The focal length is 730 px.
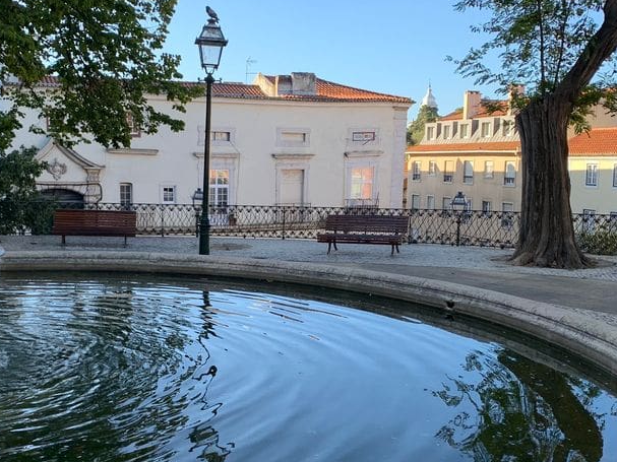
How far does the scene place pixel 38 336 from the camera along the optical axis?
295 inches

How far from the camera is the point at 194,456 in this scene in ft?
15.1

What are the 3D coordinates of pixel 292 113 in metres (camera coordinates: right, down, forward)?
(-0.95, -6.53, 41.39)

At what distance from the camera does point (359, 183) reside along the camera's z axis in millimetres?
42987

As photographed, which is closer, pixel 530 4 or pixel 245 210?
pixel 530 4

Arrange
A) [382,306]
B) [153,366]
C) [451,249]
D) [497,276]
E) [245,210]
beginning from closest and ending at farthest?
[153,366], [382,306], [497,276], [451,249], [245,210]

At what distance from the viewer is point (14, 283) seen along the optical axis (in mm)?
10991

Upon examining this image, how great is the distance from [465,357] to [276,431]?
2.96 metres

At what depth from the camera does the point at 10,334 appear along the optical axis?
7.57 meters

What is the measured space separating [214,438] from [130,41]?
10620mm

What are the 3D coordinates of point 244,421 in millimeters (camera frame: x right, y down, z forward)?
(-467, 1395, 5274)

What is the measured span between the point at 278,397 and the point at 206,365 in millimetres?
1103

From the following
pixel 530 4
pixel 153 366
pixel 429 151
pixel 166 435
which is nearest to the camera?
pixel 166 435

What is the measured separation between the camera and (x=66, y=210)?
15663 mm

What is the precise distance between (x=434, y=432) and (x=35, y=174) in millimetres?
18049

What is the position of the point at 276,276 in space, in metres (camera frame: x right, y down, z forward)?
(-0.52, 0.75, 11.93)

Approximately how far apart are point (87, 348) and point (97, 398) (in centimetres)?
154

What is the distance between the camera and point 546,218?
14613 millimetres

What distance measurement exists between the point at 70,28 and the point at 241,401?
390 inches

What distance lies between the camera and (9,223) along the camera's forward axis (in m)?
19.1

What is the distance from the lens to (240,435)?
500cm

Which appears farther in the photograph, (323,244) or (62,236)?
(323,244)

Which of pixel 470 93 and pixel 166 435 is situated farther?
pixel 470 93
